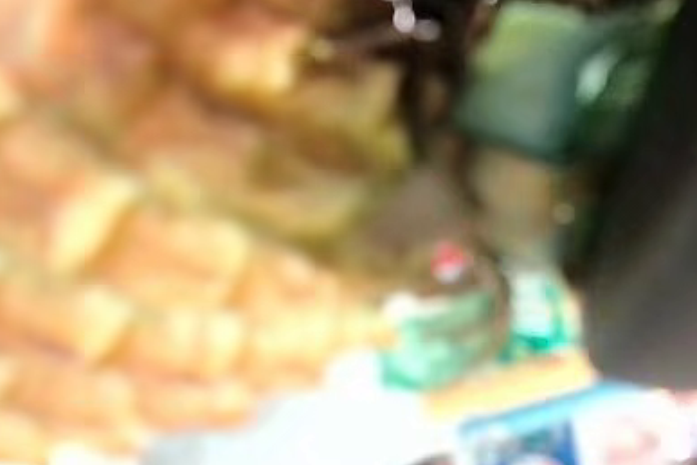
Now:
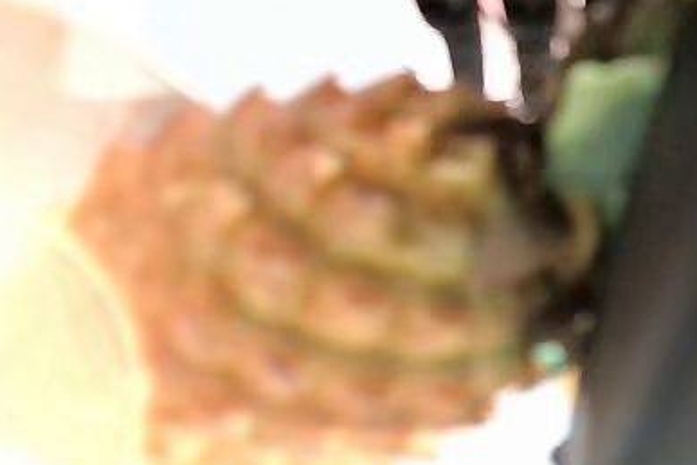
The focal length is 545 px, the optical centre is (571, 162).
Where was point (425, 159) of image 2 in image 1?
moved
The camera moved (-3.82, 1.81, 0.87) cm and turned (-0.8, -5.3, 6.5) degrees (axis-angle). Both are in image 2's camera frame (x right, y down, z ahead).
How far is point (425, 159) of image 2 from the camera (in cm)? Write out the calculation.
Same point in image 1: it moved, so can't triangulate
Depth by eye ≈ 8.9 cm
